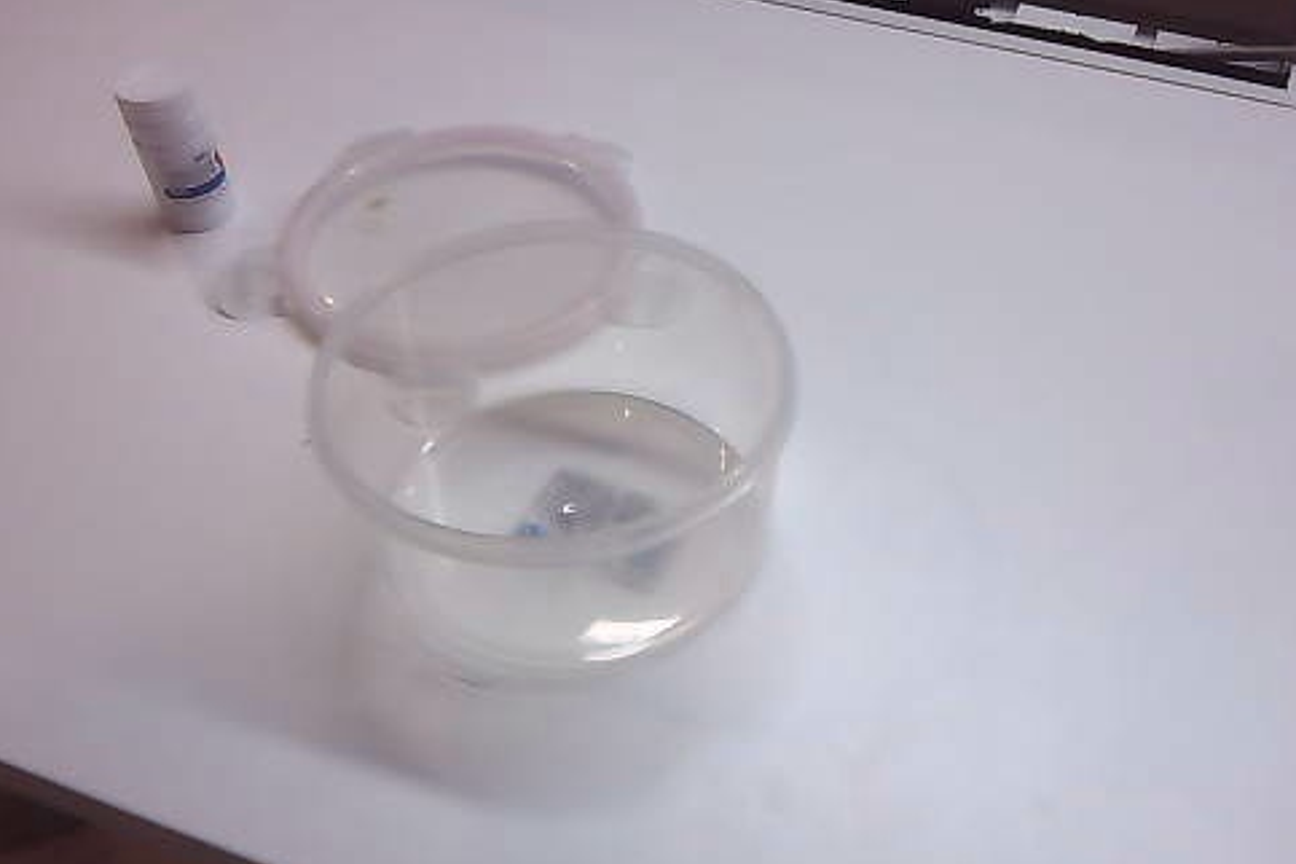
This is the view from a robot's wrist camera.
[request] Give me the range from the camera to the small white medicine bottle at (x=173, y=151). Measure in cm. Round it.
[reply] 53
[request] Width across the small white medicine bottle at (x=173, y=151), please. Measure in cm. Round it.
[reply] 3
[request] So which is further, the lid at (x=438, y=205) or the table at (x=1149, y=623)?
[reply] lid
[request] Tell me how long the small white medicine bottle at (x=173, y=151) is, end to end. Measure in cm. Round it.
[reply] 7
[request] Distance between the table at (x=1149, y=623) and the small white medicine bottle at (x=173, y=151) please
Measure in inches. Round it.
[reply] 18
